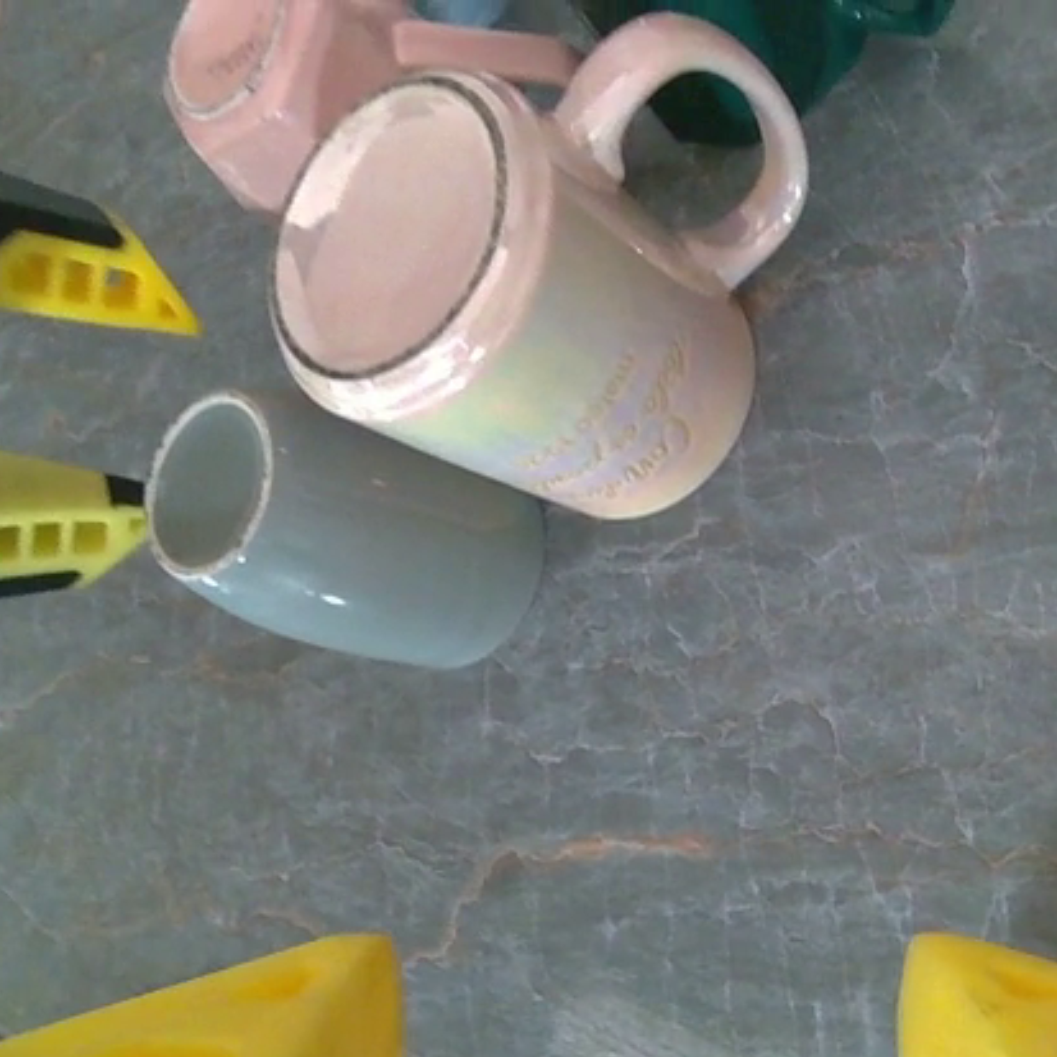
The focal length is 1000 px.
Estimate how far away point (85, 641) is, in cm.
45.5
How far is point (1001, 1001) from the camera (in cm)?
7.5
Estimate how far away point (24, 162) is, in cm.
54.4
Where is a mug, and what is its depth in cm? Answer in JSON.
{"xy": [479, 300], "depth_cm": 21.0}
